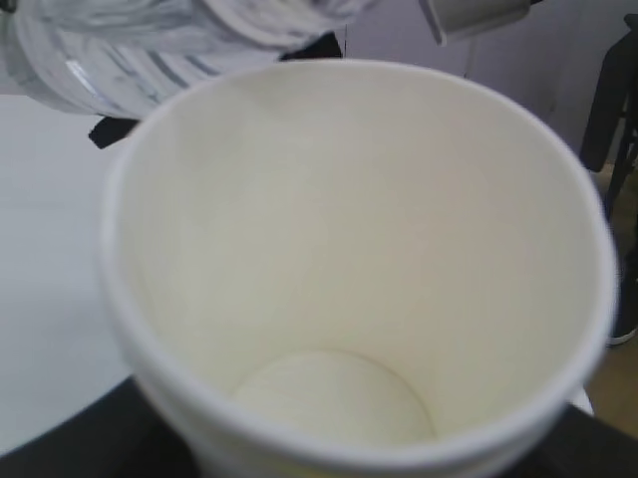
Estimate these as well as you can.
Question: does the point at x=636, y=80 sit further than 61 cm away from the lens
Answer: Yes

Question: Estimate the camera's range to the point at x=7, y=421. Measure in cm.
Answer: Around 24 cm.

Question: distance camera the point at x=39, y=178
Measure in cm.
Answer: Looks like 43 cm.

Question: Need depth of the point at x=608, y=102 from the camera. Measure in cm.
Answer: Depth: 104 cm.

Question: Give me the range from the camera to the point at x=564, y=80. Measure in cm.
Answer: It's about 149 cm away.

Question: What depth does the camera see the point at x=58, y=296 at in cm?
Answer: It's about 31 cm away.

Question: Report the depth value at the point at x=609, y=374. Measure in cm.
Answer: 115 cm or so.

